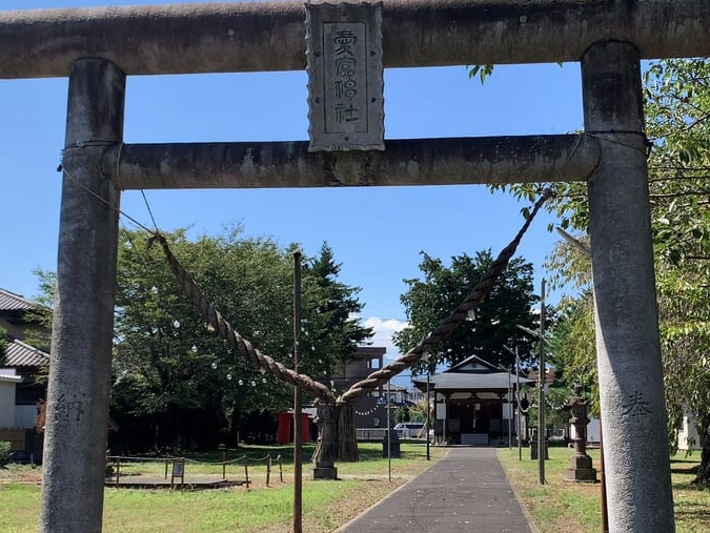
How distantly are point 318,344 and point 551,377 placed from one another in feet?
37.8

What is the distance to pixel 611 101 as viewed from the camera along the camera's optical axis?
17.3ft

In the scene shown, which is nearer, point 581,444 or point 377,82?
point 377,82

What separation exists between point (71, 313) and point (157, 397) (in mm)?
33225

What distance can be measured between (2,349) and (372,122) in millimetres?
45135

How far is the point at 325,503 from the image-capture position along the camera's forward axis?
19033 mm

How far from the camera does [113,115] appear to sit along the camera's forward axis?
5.83 m

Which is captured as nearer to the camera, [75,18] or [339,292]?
[75,18]

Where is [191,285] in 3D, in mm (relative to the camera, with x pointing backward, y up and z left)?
(-6251, -145, 1147)

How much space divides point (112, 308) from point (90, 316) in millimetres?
267

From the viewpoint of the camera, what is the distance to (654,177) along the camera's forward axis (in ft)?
27.0

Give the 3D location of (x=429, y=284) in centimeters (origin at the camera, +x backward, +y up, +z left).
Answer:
(-6714, -144, -578)

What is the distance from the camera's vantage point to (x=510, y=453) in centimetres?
4631

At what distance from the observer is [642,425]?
15.9 ft

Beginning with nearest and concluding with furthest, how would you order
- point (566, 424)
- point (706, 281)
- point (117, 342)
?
point (706, 281) < point (117, 342) < point (566, 424)

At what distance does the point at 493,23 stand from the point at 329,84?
3.45 feet

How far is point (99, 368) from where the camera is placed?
5.50 metres

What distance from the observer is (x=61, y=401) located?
540 cm

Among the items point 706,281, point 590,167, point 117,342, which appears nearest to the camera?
point 590,167

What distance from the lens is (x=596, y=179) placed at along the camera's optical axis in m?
5.26

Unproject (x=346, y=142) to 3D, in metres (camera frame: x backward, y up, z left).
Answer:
(-5.41, 0.74, 0.05)

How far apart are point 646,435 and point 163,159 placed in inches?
135

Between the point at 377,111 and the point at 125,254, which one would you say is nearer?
the point at 377,111
